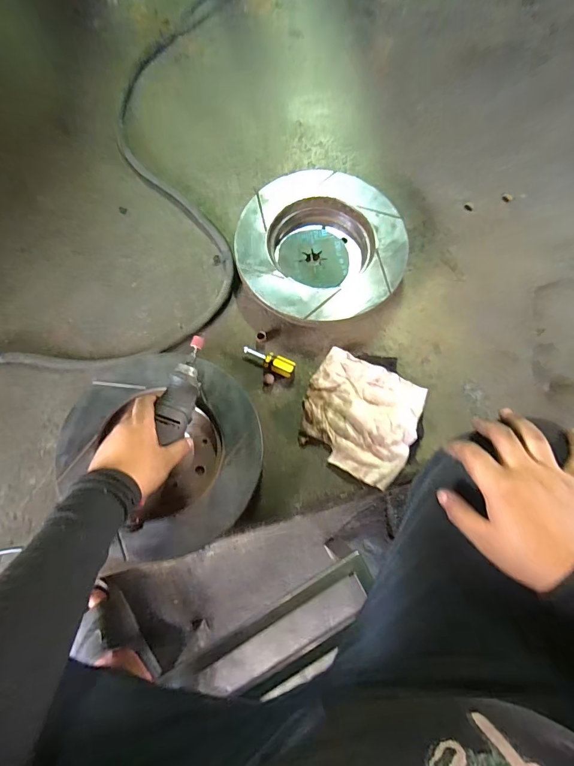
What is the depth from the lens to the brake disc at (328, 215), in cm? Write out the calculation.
Edge pixels: (234, 247), (409, 247)
True span parallel to the image plane ≈ 27.1 cm
Apparent span = 409 − 234 = 175 px
Focal length ≈ 390 px
Depth = focal length × true span ÷ apparent span = 390 × 27.1 ÷ 175 = 60.4 cm
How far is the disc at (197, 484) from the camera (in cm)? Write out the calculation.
Edge pixels: (55, 458), (263, 458)
True span parallel to the image plane ≈ 27.4 cm
Apparent span = 263 − 55 = 208 px
Depth = focal length × true span ÷ apparent span = 390 × 27.4 ÷ 208 = 51.4 cm
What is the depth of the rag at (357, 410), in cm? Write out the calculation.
Edge pixels: (307, 386), (416, 440)
True span parallel to the image plane ≈ 17.0 cm
Apparent span = √((416 − 307)² + (440 − 386)²) = 122 px
Depth = focal length × true span ÷ apparent span = 390 × 17.0 ÷ 122 = 54.3 cm
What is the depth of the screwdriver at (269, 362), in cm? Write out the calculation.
Edge pixels: (243, 352), (295, 372)
True span parallel to the image plane ≈ 8.0 cm
Apparent span = √((295 − 243)² + (372 − 352)²) = 56 px
Depth = focal length × true span ÷ apparent span = 390 × 8.0 ÷ 56 = 55.7 cm
